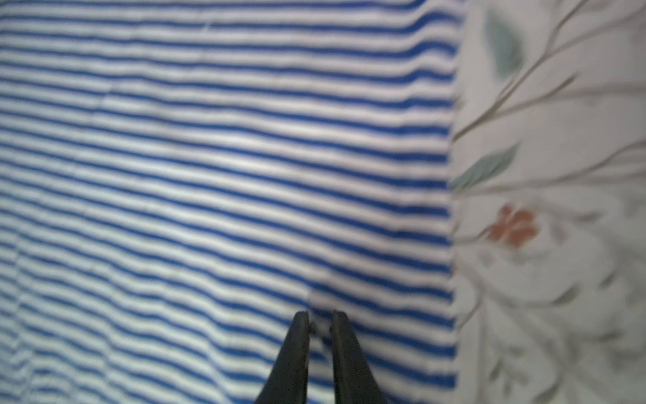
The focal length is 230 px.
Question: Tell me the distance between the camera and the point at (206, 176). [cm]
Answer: 11.2 centimeters

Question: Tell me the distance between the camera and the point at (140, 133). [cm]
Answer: 12.1 centimeters

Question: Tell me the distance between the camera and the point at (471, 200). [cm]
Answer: 9.0 centimeters

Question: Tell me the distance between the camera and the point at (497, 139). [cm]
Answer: 8.8 centimeters

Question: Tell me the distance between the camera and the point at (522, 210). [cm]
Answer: 8.6 centimeters

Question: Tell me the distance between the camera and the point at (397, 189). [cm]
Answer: 9.4 centimeters

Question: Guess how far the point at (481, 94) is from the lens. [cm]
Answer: 8.9 centimeters

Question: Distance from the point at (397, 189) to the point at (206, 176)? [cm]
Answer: 9.0 centimeters

